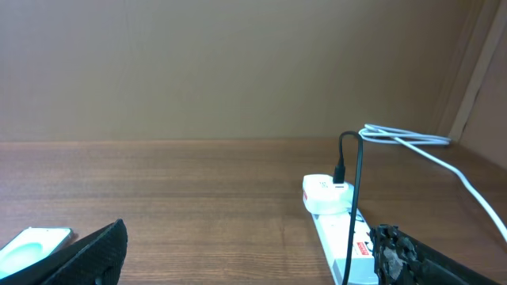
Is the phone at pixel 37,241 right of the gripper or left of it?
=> left
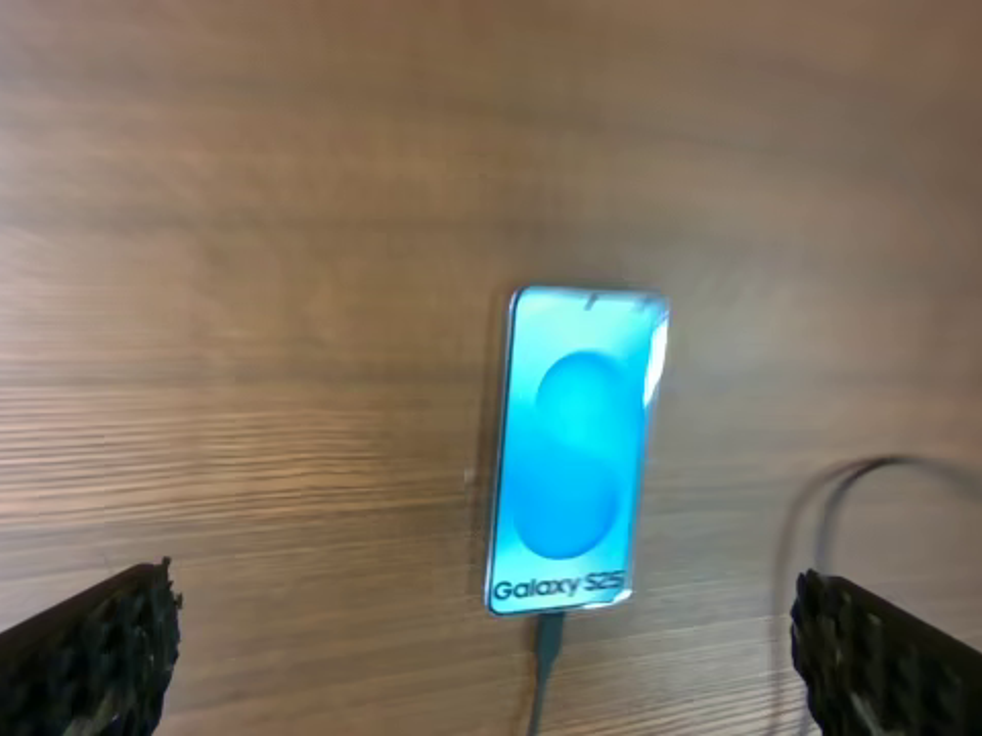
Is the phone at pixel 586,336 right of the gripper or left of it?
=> right
